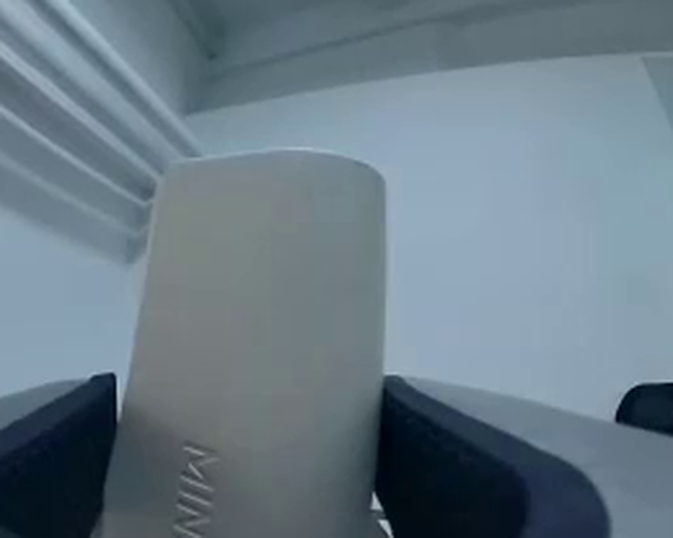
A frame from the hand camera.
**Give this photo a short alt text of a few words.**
Pale object between dark gripper fingers

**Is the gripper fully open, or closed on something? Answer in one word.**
Closed

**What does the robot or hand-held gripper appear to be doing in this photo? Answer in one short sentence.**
It is holding up a pale, smooth object with rounded corners between its fingers.

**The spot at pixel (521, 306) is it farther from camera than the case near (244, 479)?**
Yes

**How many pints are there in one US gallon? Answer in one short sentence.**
There are eight pints in one US gallon.

